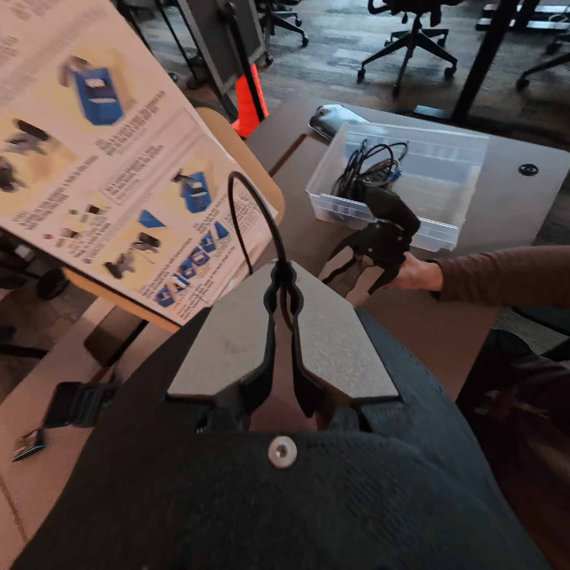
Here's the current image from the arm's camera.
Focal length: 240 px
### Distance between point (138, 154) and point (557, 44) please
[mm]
Approx. 2745 mm.

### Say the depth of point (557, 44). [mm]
Approx. 1579 mm.

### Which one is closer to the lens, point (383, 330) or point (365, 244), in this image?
Point (383, 330).

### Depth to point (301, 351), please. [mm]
Approx. 77 mm.

